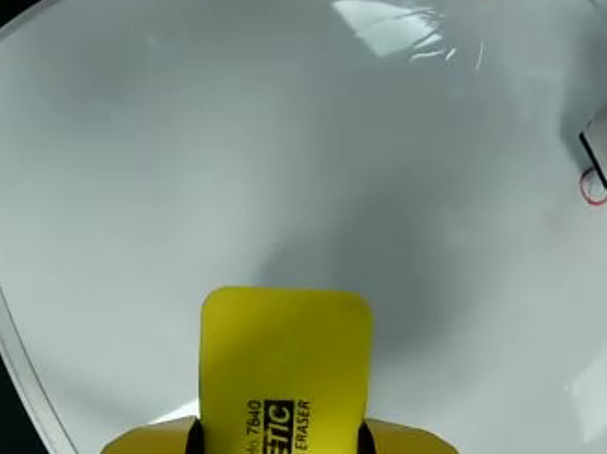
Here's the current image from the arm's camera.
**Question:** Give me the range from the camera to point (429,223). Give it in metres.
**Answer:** 0.188 metres

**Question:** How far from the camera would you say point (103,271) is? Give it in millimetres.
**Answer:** 172 millimetres

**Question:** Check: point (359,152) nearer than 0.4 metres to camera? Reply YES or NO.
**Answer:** YES

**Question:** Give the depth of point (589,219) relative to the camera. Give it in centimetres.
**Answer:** 19.7 centimetres

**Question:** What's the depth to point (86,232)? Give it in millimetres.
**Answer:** 175 millimetres

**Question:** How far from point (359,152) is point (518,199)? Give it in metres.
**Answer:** 0.094 metres

